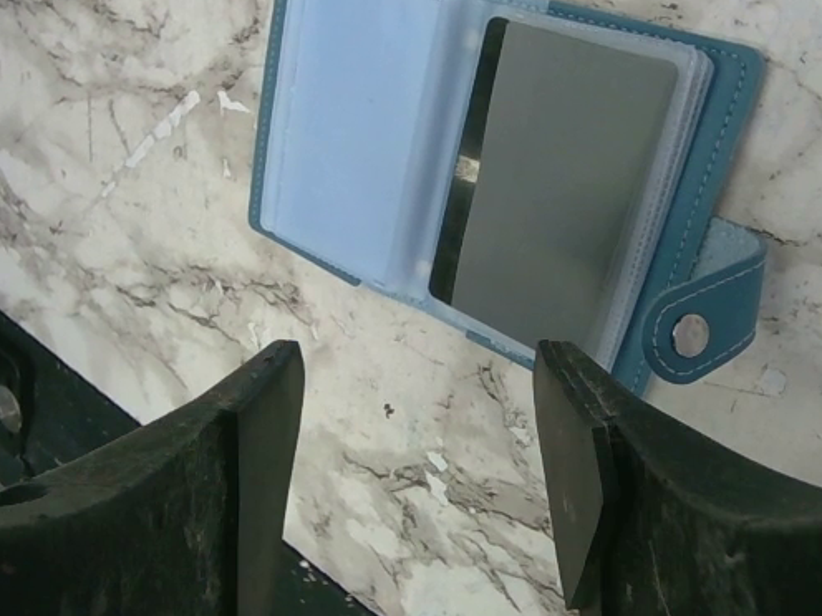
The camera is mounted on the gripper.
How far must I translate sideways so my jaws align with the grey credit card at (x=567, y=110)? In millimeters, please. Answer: 37 mm to the right
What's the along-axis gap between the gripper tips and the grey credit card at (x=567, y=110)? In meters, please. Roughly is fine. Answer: Roughly 0.07 m
